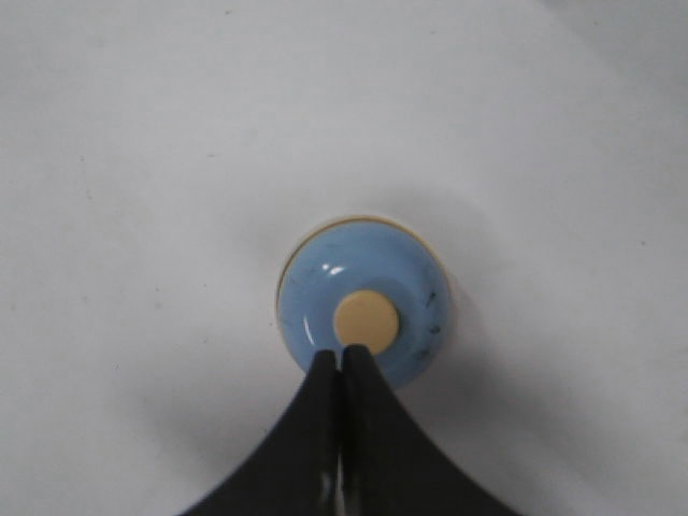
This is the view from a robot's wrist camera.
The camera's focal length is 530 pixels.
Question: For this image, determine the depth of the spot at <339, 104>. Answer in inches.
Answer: Close to 7.8 in.

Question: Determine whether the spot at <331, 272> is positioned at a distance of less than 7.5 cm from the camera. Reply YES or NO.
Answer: NO

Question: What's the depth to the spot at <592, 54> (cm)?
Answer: Estimated at 20.0 cm.

